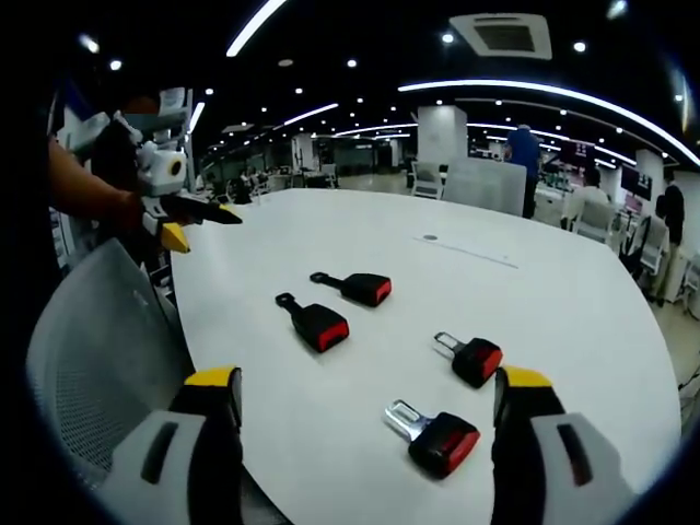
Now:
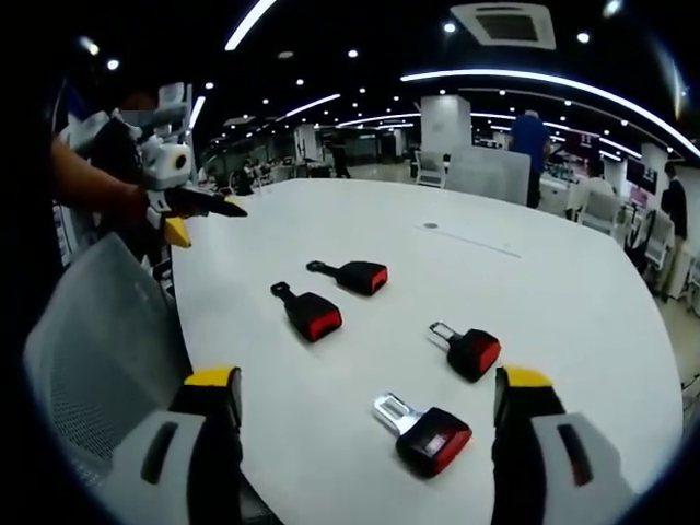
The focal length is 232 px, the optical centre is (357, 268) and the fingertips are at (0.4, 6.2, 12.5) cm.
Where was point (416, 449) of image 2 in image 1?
[429, 452]
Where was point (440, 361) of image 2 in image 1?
[444, 369]
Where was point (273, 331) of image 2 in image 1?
[280, 342]
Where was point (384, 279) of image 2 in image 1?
[388, 291]
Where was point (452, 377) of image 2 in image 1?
[457, 384]
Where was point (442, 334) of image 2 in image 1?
[446, 343]
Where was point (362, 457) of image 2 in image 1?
[375, 462]
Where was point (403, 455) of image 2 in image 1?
[415, 458]
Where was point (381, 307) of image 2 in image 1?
[386, 318]
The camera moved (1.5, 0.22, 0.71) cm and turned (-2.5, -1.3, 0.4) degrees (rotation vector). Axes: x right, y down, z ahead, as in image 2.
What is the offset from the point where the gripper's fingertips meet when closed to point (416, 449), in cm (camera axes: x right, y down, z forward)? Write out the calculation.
Same point in image 1: (429, 452)
Lens distortion: too large to triangulate
Depth ≈ 12.2 cm
Right of the camera ≈ 4.2 cm
Down from the camera ≈ 12.8 cm
Offset = (right, down, depth) - fingertips = (4.2, 12.8, 12.2) - (0.4, 6.2, 12.5) = (3.8, 6.6, -0.3) cm
If I closed now, would that point be between the fingertips? no
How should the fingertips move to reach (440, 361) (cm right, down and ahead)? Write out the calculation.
Same point in image 1: (444, 369)
Lens distortion: too large to triangulate
Depth ≈ 22.3 cm
Right of the camera ≈ 8.8 cm
Down from the camera ≈ 10.0 cm
Offset = (right, down, depth) - fingertips = (8.8, 10.0, 22.3) - (0.4, 6.2, 12.5) = (8.4, 3.8, 9.8) cm
If I closed now, would that point be between the fingertips? no
